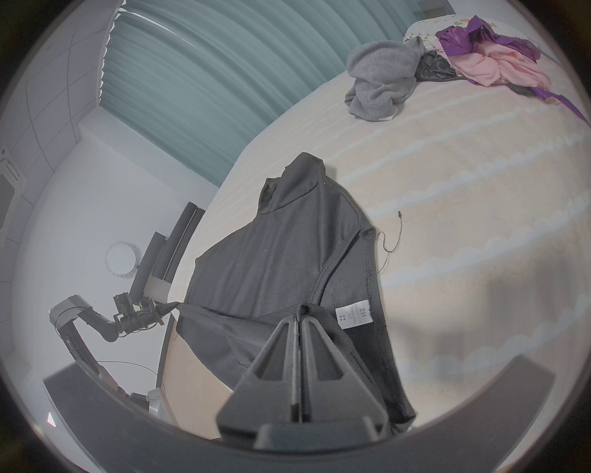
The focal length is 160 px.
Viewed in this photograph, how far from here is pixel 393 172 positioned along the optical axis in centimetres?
17.0

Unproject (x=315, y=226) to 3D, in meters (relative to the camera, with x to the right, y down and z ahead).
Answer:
(0.027, -0.014, 0.207)

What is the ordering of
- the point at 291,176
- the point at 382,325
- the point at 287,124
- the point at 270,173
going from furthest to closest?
the point at 287,124, the point at 270,173, the point at 291,176, the point at 382,325

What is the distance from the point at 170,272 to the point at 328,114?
2410mm

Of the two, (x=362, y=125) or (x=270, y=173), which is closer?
(x=362, y=125)

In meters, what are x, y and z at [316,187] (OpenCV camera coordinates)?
(0.033, -0.077, 0.242)

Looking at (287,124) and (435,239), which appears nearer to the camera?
(435,239)

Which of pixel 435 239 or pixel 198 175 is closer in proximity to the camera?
pixel 435 239

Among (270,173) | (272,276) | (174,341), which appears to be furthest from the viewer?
(174,341)

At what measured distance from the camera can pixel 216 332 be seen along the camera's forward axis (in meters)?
0.238

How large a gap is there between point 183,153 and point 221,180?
2.459 feet

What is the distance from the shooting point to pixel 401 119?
19.7 cm

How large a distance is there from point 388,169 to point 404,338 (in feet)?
0.618

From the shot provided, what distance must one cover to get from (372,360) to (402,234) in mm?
114

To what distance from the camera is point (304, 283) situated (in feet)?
0.584

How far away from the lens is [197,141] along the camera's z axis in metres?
1.731

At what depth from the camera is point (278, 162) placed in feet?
1.502

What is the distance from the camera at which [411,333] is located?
3.69 inches

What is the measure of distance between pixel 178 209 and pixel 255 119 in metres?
1.694

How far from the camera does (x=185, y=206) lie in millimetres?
2125

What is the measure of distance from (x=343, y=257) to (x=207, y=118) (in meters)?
2.158

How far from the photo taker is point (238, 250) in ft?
1.109

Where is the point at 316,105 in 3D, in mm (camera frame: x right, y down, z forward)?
(91, -564, 561)
